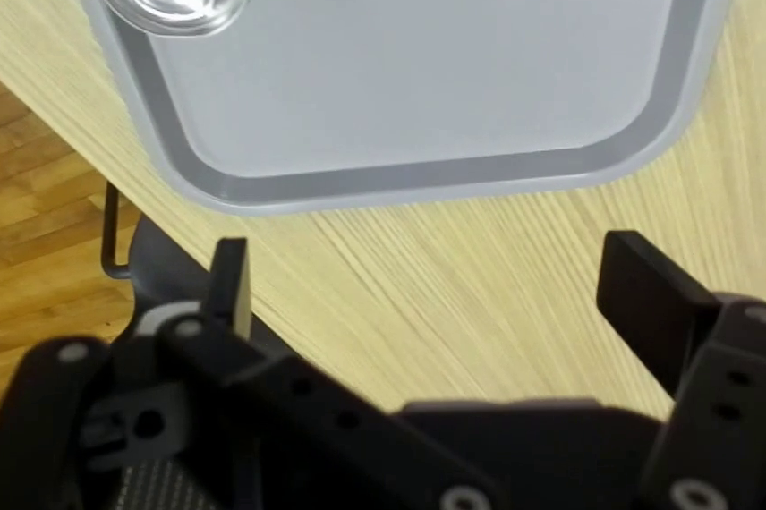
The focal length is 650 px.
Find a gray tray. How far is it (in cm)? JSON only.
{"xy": [464, 49], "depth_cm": 34.7}
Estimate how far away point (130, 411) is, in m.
0.10
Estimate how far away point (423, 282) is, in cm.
48.6
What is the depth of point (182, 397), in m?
0.10
